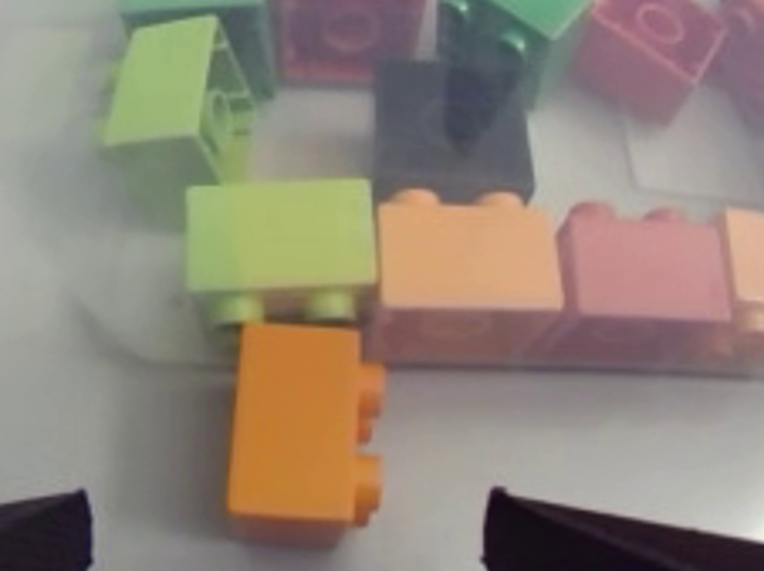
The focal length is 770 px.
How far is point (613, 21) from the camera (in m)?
0.06
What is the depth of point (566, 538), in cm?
8.4
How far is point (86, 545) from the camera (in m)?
0.11
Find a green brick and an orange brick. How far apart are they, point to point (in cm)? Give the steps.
Green brick: at (512, 1), depth ~ 5.6 cm
Orange brick: at (302, 498), depth ~ 11.2 cm
Gap across the image ~ 5.5 cm
Depth gap = 11.2 - 5.6 = 5.6 cm
Total distance = sqrt(gap across the image**2 + depth gap**2) = sqrt(5.5**2 + 5.6**2) = 7.8 cm
